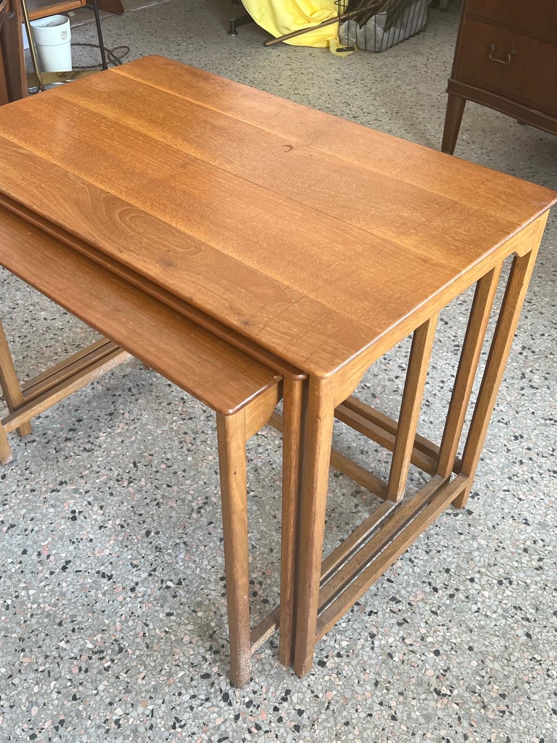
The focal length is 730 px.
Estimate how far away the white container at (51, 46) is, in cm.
292.0
